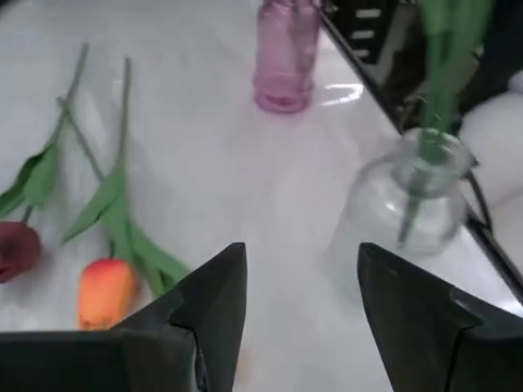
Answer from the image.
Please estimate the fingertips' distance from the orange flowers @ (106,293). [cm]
That's about 16.3 cm.
